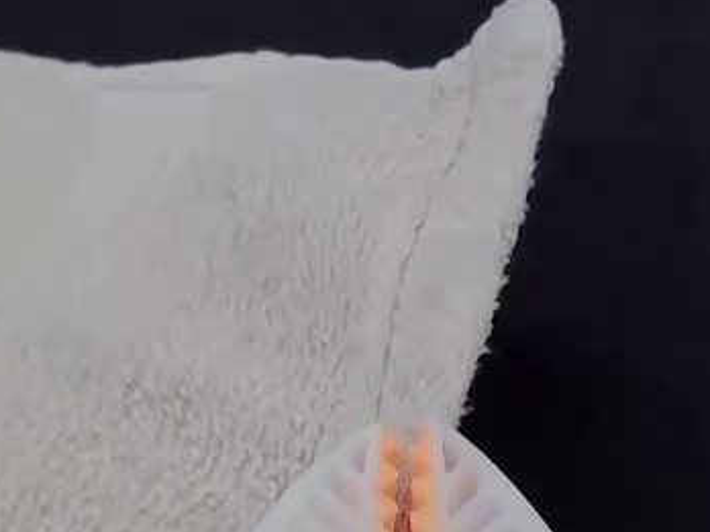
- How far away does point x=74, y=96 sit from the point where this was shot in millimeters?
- 242 millimeters
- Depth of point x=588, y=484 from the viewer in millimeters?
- 178 millimeters
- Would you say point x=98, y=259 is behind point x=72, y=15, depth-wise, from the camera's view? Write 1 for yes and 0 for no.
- 0
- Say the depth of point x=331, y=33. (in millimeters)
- 237 millimeters
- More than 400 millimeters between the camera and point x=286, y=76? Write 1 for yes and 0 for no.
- 0
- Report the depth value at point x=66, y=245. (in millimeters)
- 218 millimeters
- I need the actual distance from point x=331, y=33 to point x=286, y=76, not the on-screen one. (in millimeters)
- 19 millimeters
